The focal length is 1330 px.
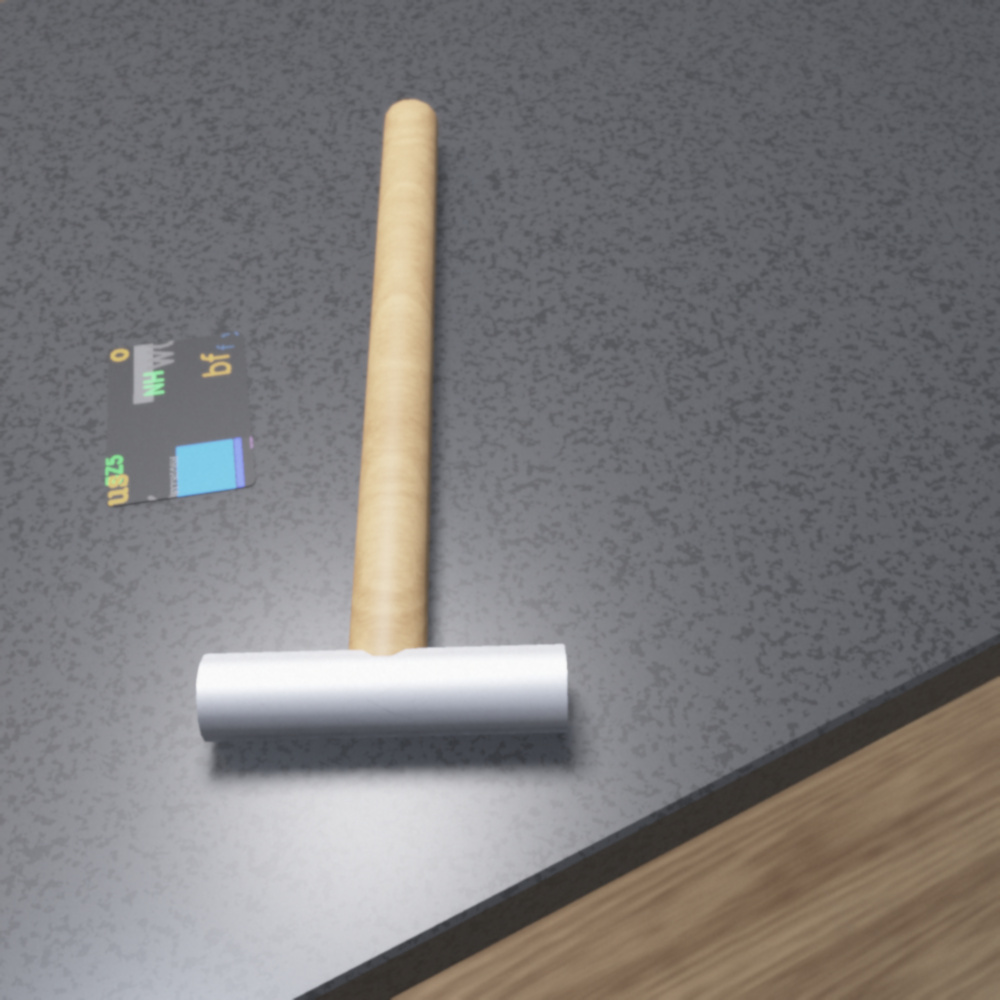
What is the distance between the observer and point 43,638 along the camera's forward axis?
0.439m

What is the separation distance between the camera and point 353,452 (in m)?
0.493

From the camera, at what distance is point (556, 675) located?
1.294 feet

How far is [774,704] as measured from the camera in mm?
417

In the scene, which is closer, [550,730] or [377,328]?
[550,730]

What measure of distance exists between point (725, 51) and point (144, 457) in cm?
37.4

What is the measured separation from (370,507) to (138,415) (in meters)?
0.120

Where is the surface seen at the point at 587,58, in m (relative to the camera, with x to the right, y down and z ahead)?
(0.045, -0.225, 0.675)

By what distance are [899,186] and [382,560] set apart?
0.320 m

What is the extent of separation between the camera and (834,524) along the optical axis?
0.465 meters

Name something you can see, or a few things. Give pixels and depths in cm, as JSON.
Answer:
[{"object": "card", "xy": [178, 420], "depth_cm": 50.5}]

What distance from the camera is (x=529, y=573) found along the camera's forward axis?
17.85 inches

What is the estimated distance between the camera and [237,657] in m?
0.403

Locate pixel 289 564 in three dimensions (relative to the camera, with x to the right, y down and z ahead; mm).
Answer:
(-73, 22, 458)

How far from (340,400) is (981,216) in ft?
0.964

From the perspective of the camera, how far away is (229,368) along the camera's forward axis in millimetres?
524

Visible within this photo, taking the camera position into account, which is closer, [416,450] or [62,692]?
[62,692]

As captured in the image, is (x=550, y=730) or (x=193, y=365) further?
(x=193, y=365)
